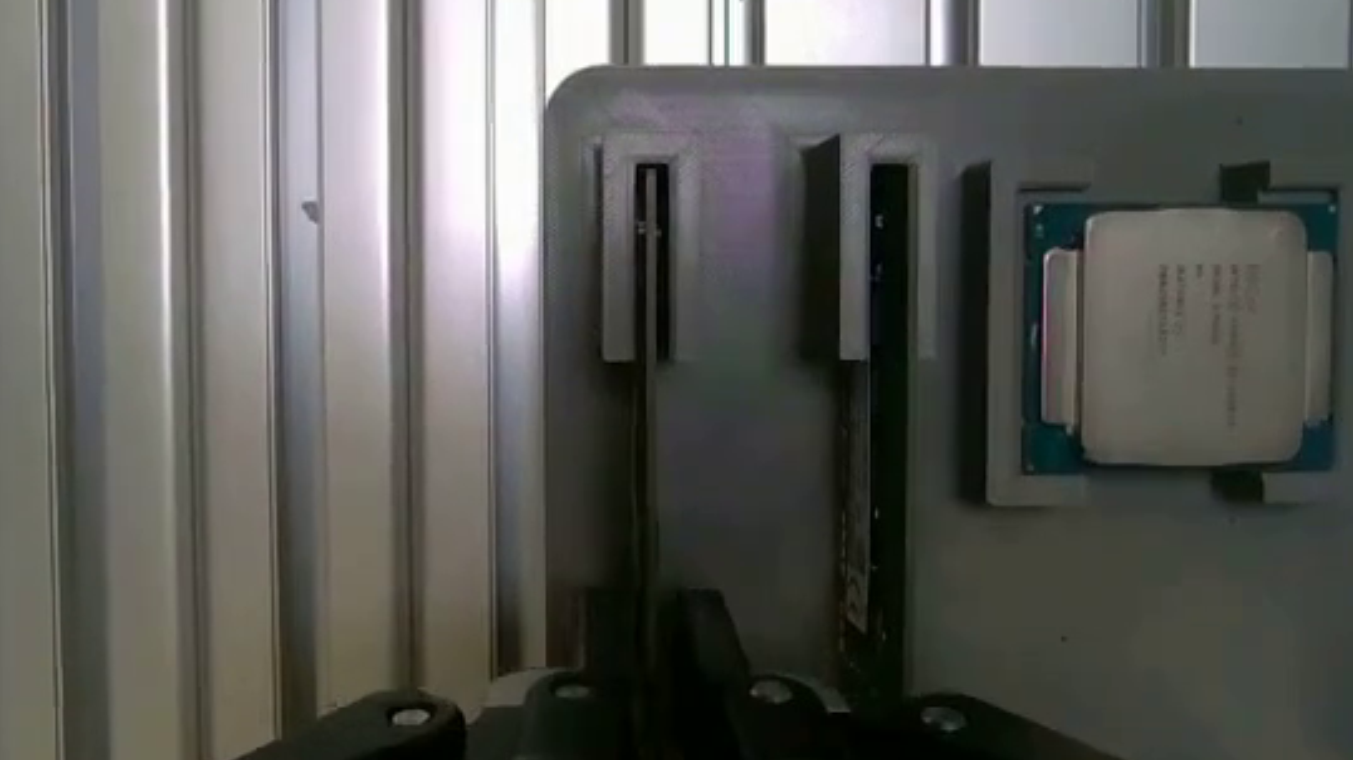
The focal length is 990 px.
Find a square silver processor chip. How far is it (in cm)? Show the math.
Location: (1180, 333)
Edges: (1193, 210), (1193, 464)
Apparent span = 464 - 210 = 254 px
Actual span ≈ 4.2 cm
Distance from the camera = focal length · actual span / apparent span = 990 · 4.2 / 254 = 16.4 cm
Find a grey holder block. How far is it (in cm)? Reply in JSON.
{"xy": [755, 534], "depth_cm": 17.4}
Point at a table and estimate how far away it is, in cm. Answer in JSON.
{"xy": [152, 205], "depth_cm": 17.9}
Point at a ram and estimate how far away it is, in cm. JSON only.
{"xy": [647, 361], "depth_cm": 15.3}
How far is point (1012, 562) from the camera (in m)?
0.17
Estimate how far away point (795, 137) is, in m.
0.17
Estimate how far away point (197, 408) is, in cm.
18.1
